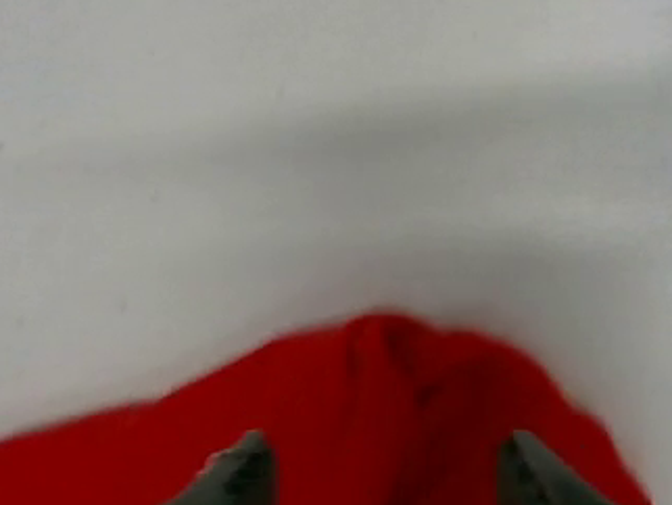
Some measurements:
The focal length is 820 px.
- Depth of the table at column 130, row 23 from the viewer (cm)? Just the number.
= 28.3
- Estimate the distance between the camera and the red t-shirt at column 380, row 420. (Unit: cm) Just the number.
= 25.4
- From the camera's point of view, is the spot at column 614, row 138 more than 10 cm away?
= yep
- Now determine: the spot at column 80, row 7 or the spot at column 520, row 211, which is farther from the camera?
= spot at column 80, row 7
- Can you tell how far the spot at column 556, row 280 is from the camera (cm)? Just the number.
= 23.9
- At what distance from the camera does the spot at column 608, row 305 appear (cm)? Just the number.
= 23.4
